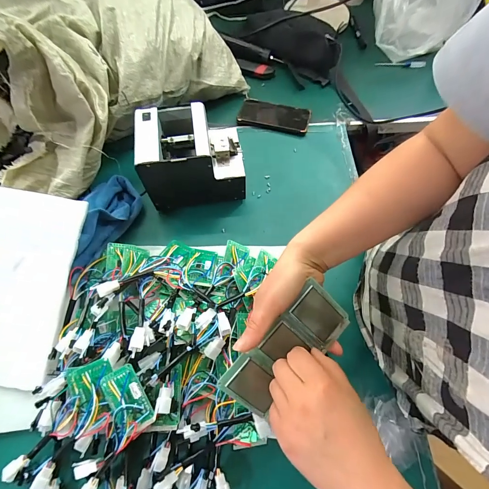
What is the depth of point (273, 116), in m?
0.69
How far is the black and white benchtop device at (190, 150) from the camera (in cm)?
55.5
